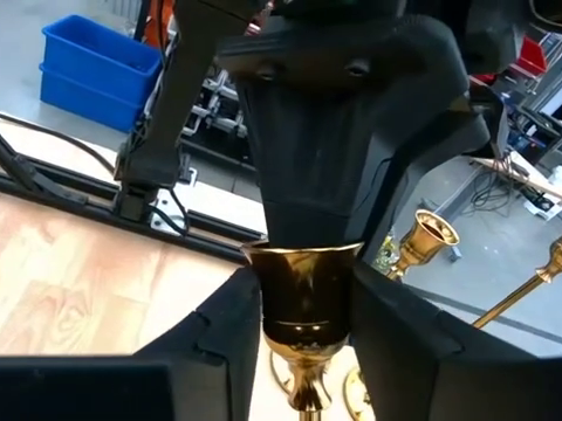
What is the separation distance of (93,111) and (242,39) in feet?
7.533

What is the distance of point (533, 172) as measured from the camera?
8.918 ft

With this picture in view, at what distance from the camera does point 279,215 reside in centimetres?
10.5

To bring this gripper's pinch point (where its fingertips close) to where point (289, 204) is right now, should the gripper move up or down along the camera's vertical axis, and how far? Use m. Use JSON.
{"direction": "up", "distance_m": 0.021}

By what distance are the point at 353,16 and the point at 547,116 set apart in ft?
19.838

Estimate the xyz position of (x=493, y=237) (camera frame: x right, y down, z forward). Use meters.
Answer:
(1.993, 0.259, 3.614)

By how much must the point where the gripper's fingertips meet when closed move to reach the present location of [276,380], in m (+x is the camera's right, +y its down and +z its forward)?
(-0.010, 0.132, 0.225)

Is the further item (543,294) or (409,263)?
(543,294)

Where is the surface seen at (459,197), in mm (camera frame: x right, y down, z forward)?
(1348, -102, 2908)

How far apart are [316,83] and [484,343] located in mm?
67

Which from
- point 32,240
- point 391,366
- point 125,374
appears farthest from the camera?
point 32,240

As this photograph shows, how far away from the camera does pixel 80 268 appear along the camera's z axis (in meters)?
0.499

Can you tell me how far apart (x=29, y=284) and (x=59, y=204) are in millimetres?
141

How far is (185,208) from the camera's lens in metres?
0.649

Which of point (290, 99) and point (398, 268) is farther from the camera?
point (398, 268)

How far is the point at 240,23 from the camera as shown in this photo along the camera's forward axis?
35.6 centimetres

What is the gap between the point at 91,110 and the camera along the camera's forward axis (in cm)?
207.0

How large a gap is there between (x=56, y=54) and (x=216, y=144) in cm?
96.2

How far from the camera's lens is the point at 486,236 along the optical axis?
3.541m

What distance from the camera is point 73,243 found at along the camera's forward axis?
522 mm

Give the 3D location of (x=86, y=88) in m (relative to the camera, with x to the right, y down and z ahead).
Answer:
(-1.051, -0.659, 1.987)

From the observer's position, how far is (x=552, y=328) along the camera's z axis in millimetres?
2792

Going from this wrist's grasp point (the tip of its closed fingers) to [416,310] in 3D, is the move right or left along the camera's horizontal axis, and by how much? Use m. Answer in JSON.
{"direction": "right", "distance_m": 0.020}

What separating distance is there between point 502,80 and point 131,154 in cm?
573.2

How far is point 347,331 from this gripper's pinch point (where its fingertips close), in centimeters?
1.9

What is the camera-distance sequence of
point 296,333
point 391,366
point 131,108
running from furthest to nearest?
point 131,108 → point 296,333 → point 391,366

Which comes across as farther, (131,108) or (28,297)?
(131,108)
